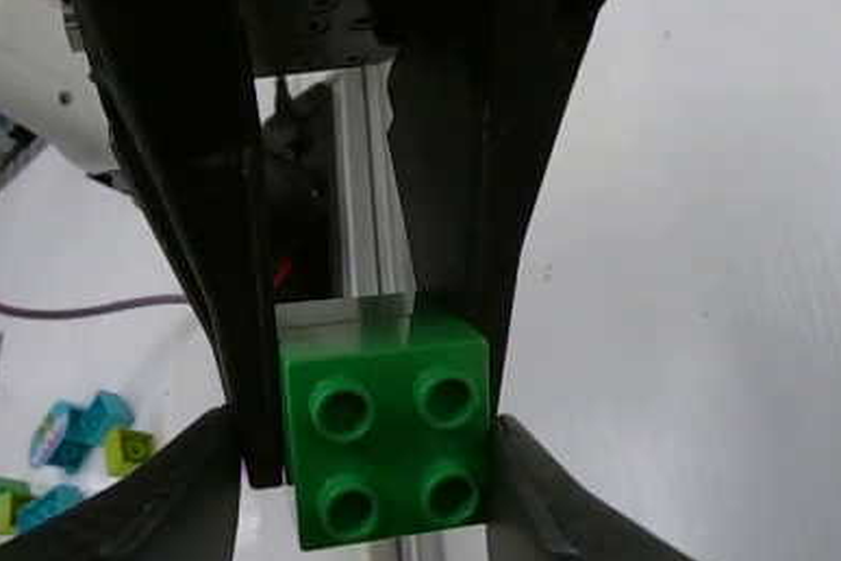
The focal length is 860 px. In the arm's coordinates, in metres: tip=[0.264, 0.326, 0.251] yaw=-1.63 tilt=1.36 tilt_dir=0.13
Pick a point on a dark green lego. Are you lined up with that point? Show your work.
Dark green lego: at (385, 396)
Where the gripper would land if it went straight down: (363, 429)
Gap right in the image ≈ 0.017 m
Gap up in the image ≈ -0.002 m
Image right, in the arm's axes = (cos(yaw), sin(yaw)) = (cos(-1.63), sin(-1.63)) = (-0.059, -0.998)
Image up, in the arm's axes = (-sin(yaw), cos(yaw)) = (0.998, -0.059)
Move = gap right * image right + gap up * image up = 0.017 * (-0.059, -0.998) + (-0.002) * (0.998, -0.059) = (-0.003, -0.017) m
Goal = tip + move = (0.264, 0.326) + (-0.003, -0.017) = (0.261, 0.309) m
Length of the move = sqrt((-0.003)^2 + (-0.017)^2) = 0.017 m
Lined up (within 0.02 m)? 0.017 < 0.02, so yes
